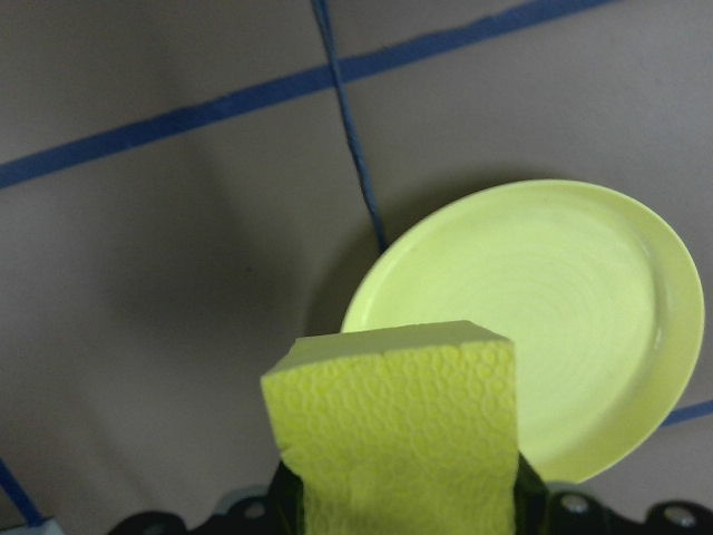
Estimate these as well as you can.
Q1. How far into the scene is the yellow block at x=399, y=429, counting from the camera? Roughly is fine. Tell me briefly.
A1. It's roughly 13 cm from the lens.

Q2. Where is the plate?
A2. The plate is on the flat grey surface, next to the yellow block held by the gripper.

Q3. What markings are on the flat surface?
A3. blue lines, like tape

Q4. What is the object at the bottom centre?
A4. a yellow sponge-like block

